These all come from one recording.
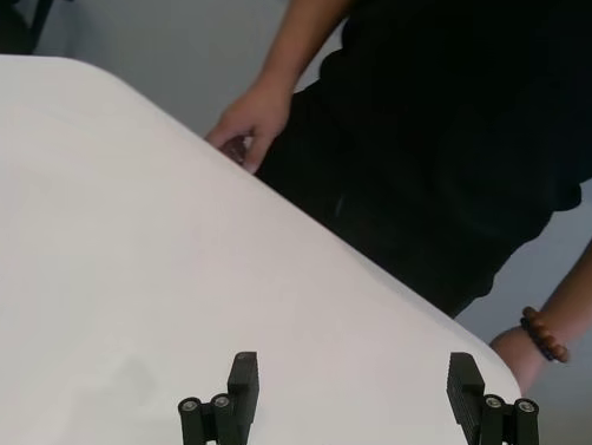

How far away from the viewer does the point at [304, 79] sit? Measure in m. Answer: Roughly 1.346 m
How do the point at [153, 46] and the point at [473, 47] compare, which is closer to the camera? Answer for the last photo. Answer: The point at [473, 47]
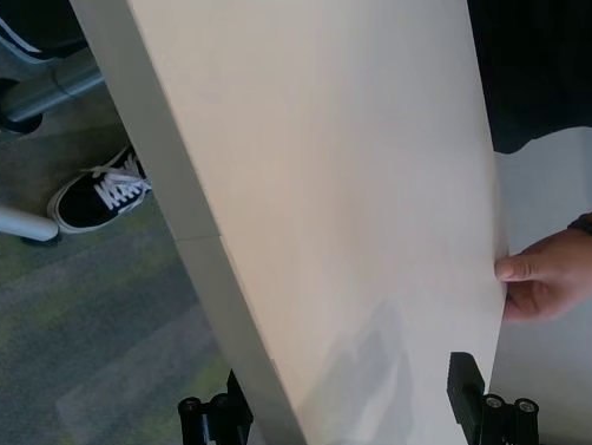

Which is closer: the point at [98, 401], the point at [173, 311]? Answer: The point at [98, 401]
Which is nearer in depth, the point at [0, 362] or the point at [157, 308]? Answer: The point at [0, 362]
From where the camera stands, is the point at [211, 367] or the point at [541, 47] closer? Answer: The point at [541, 47]
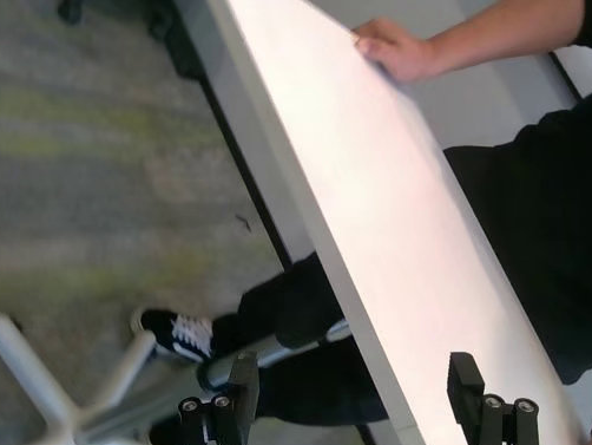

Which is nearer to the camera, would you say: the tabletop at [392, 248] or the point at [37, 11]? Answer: The tabletop at [392, 248]
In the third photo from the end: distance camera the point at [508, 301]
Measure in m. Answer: Roughly 1.282 m
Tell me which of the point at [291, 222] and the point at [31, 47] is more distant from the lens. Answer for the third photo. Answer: The point at [291, 222]
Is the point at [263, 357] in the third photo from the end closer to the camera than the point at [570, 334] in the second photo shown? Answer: Yes
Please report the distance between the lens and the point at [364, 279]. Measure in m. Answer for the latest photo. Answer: Roughly 0.296 m
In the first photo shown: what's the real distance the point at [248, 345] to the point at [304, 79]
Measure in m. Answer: Roughly 1.144 m
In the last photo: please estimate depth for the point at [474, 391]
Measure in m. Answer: Roughly 0.148 m
